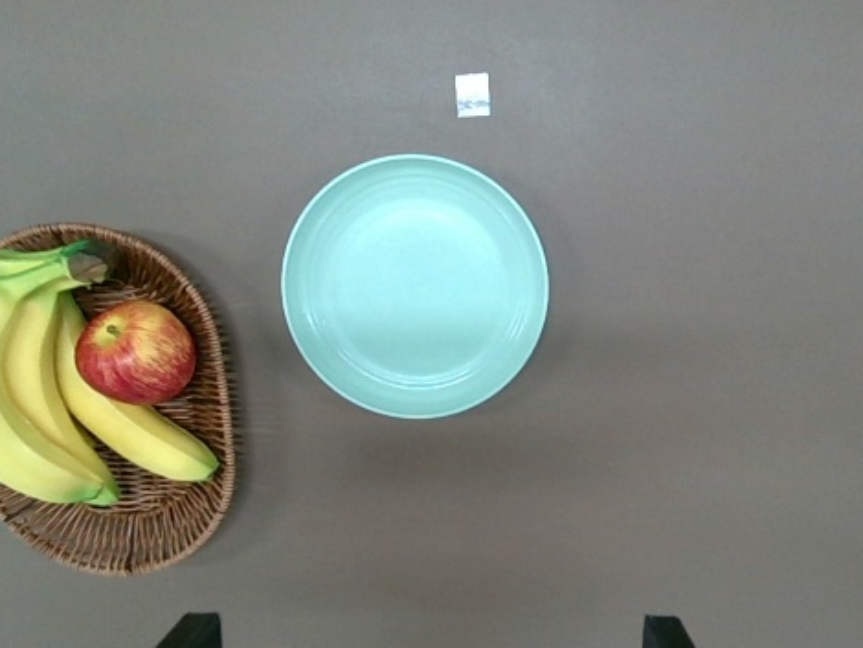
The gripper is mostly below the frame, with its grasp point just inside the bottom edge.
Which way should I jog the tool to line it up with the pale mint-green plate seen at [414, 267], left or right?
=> left
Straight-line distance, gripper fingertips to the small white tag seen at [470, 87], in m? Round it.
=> 0.44
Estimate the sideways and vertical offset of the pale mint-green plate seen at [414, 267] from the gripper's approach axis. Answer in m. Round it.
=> left: 0.04; up: 0.10
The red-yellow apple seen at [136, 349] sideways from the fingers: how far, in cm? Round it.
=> left: 22
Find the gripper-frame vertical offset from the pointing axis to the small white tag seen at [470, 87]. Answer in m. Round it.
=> up: 0.23
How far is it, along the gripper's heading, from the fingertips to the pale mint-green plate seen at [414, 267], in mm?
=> 388
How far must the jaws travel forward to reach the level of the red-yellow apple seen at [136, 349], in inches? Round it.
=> 13
